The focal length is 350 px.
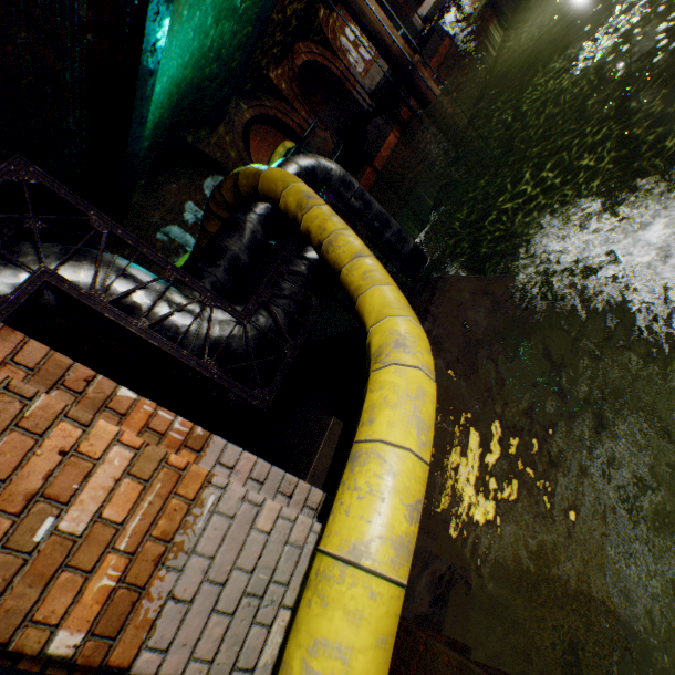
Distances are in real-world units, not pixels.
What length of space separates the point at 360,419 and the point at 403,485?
16.9 inches

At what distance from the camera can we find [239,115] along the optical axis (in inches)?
555

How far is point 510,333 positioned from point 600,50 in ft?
68.4

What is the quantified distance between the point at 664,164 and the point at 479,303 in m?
10.0

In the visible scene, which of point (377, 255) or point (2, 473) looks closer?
point (2, 473)

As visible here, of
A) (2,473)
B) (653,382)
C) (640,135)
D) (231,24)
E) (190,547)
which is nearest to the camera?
(2,473)

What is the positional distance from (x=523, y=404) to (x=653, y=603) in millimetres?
1080

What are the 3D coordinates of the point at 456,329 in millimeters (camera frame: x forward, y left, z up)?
(2981, -1012, 69)

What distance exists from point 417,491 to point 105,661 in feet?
4.12

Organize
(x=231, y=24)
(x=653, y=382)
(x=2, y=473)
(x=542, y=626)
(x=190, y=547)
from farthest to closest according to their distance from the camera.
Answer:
(x=231, y=24)
(x=653, y=382)
(x=542, y=626)
(x=190, y=547)
(x=2, y=473)

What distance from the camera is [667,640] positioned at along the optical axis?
1.39 m

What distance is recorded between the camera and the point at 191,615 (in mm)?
1332

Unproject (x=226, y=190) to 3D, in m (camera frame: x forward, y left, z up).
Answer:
(4.69, 1.46, 1.93)

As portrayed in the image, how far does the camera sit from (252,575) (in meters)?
1.48

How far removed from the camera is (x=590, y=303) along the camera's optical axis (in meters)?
2.39

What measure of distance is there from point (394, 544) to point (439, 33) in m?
26.4

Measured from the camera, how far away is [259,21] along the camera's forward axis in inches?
344

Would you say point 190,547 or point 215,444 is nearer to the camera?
point 190,547

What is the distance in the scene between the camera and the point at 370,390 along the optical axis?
6.48 feet

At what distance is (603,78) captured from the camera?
551 inches

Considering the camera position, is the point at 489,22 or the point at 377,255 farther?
the point at 489,22

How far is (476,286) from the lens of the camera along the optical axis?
3.17 metres

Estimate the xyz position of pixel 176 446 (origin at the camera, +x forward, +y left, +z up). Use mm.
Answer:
(1663, 748, -509)
